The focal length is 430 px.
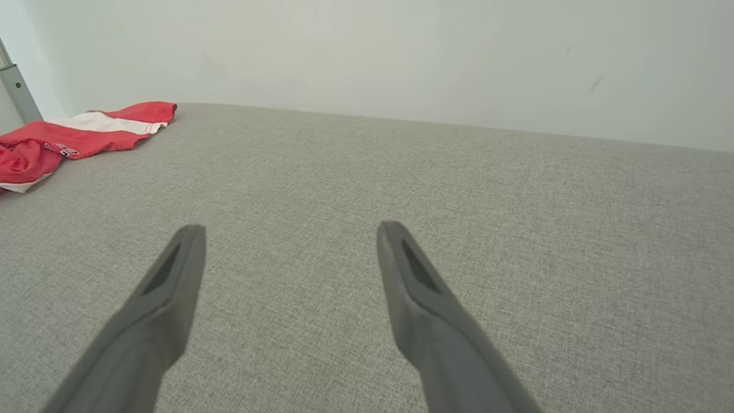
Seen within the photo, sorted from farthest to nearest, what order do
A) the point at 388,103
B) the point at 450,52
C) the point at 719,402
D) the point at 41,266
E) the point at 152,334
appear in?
1. the point at 388,103
2. the point at 450,52
3. the point at 41,266
4. the point at 719,402
5. the point at 152,334

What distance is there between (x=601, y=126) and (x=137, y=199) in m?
0.495

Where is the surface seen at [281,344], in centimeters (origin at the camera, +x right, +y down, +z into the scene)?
(-4.1, 6.6, 19.9)

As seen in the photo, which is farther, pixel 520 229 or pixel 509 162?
pixel 509 162

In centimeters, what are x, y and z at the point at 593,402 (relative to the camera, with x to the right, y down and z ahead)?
(8.5, 7.4, 16.9)

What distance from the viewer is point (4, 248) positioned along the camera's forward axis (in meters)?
0.294

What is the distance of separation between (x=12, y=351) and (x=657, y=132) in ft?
2.000

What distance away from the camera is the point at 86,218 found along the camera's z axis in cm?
31.2

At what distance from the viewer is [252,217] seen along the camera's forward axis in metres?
0.286

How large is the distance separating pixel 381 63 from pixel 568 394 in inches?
19.72

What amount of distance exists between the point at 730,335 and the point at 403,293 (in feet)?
0.585

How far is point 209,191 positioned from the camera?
0.321 metres

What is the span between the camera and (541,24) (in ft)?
1.627

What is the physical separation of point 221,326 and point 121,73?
32.72 inches

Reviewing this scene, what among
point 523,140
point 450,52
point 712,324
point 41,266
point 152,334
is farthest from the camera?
point 450,52

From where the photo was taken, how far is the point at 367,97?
2.048 feet

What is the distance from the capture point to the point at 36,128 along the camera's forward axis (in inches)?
17.14

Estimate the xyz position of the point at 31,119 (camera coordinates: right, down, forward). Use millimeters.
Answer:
(-797, -213, 917)

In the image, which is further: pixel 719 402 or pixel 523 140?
pixel 523 140

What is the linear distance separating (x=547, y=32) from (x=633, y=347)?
1.334 feet

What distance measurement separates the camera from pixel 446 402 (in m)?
0.071

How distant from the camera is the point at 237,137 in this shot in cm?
42.1

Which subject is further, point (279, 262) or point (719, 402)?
point (279, 262)
